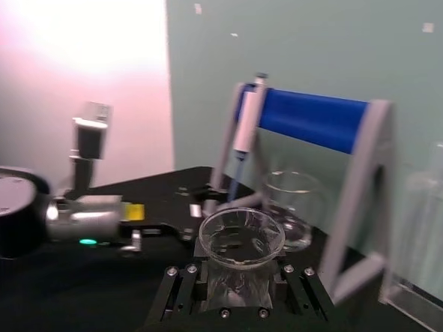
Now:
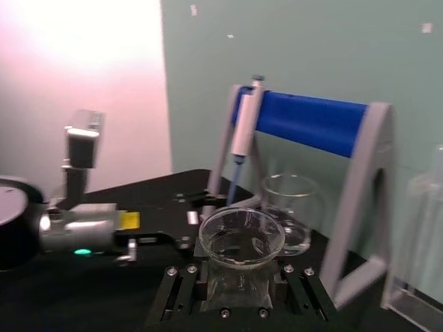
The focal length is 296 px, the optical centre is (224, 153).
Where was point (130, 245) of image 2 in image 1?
[134, 236]
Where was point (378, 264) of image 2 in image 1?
[376, 260]
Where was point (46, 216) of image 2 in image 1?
[54, 205]
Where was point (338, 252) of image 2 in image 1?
[337, 246]
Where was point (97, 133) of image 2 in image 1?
[105, 125]
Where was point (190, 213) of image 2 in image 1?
[192, 206]
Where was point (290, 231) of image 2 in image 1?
[291, 227]
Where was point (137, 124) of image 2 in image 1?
[140, 120]
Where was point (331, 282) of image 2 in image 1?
[331, 276]
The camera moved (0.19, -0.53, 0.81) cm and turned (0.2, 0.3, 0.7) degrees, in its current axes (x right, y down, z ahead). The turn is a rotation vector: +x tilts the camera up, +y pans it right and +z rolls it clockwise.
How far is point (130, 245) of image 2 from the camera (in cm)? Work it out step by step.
Same point in image 1: (134, 236)
Lens distortion: small
Corrected for the turn = (134, 236) rotated by (-0.2, -0.3, -0.7) degrees = (133, 238)
Shift in y = 238 - 245 = -7 px, too small to triangulate
Estimated depth: about 34.0 cm
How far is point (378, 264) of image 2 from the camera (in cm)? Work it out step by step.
Same point in image 1: (376, 260)
Lens distortion: small
Corrected for the turn = (376, 260) rotated by (-0.2, -0.3, -0.7) degrees = (376, 259)
Shift in y = 259 - 264 = -5 px, too small to triangulate
Estimated depth: about 45.4 cm
